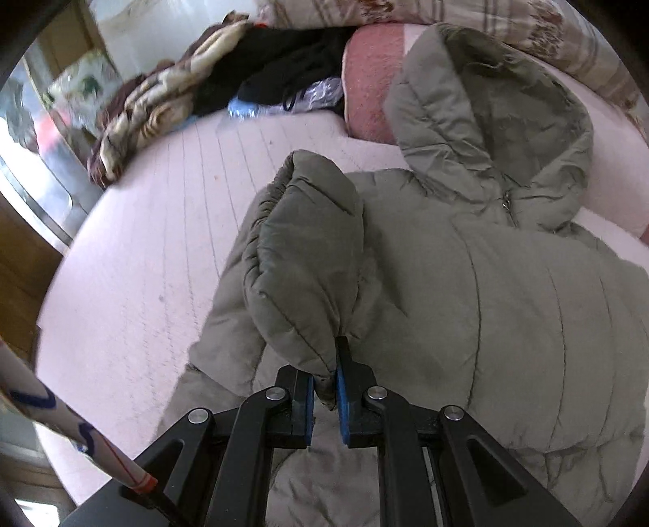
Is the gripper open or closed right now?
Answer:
Nearly closed, slightly open
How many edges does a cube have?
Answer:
Twelve edges
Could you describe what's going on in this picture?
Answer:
A black gripper is at the sleeve of a grey-green hooded puffer jacket laid out on a pale pink quilted bed, with other clothes and a patterned pillow behind it.
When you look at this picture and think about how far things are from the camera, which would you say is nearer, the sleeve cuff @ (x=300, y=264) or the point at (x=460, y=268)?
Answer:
I'd say the sleeve cuff @ (x=300, y=264).
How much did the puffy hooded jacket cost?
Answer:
I can't tell the jacket's price from a photo.
